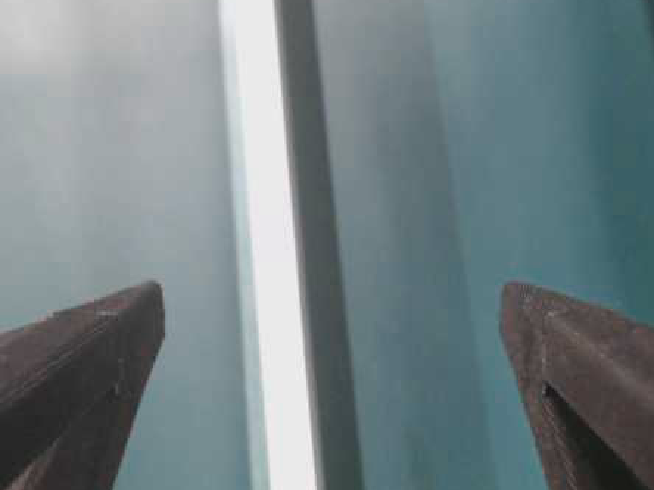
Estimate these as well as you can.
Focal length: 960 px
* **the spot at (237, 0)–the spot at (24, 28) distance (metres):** 0.105
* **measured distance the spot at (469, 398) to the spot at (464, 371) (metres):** 0.011
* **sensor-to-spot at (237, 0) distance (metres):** 0.459
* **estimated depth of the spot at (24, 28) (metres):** 0.464
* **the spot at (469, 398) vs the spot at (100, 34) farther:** spot at (100, 34)
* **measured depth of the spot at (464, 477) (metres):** 0.374
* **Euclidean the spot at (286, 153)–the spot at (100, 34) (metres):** 0.114
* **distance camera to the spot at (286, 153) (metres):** 0.428
